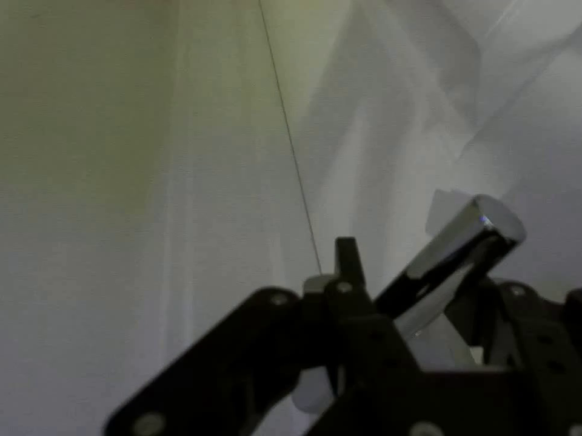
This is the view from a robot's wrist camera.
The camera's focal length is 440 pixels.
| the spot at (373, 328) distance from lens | 9.9 centimeters |
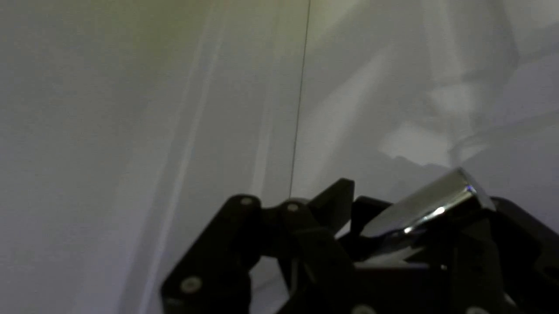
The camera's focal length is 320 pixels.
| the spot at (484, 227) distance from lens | 11.3 centimeters |
